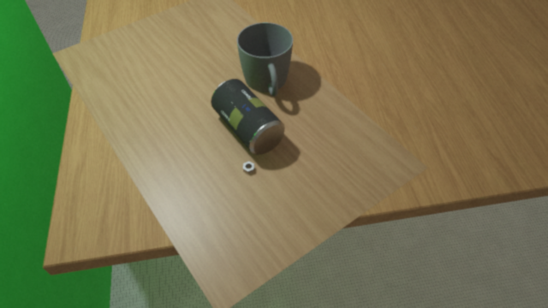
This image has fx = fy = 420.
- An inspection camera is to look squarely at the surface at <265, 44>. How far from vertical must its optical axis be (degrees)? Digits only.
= 84
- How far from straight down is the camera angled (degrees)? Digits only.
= 37
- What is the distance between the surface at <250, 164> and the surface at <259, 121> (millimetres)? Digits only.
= 71
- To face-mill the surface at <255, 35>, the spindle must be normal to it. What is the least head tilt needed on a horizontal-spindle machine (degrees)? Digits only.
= 4
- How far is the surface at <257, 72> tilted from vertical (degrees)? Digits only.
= 6
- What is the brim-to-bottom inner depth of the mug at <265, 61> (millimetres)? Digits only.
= 82
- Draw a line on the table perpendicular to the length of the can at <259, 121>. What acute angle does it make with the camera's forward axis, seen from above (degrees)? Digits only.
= 54
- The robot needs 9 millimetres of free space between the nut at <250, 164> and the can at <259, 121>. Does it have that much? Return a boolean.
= True
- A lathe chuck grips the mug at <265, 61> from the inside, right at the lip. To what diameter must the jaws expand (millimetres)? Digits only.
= 91
